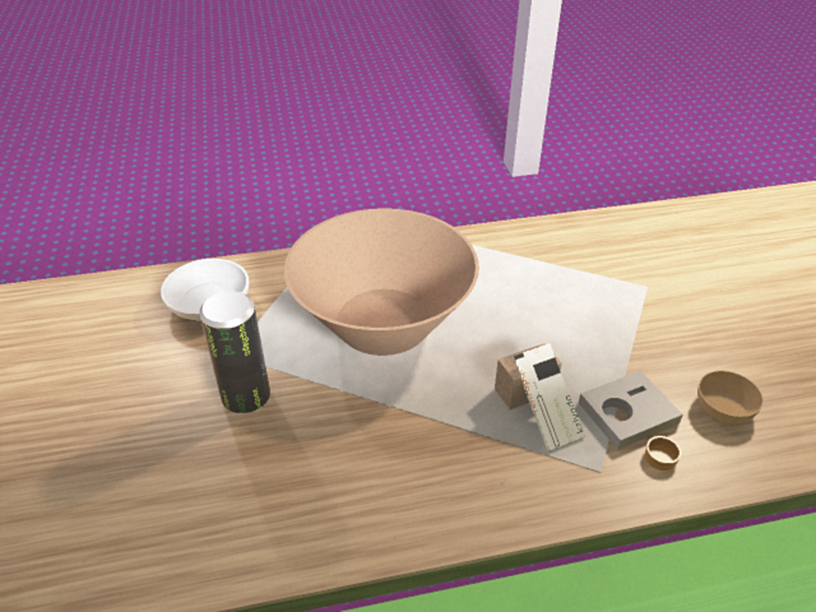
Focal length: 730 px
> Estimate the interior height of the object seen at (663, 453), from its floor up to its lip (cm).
1.1
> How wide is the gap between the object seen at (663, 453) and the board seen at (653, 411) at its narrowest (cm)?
0.9
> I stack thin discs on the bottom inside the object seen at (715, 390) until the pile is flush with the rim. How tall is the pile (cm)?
2.3
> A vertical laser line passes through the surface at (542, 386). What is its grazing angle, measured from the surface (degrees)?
53
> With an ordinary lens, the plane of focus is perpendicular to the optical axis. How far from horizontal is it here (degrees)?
48
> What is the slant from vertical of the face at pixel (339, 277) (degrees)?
30
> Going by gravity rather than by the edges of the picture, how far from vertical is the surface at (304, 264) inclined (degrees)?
30
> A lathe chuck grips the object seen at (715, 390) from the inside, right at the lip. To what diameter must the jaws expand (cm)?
6.3
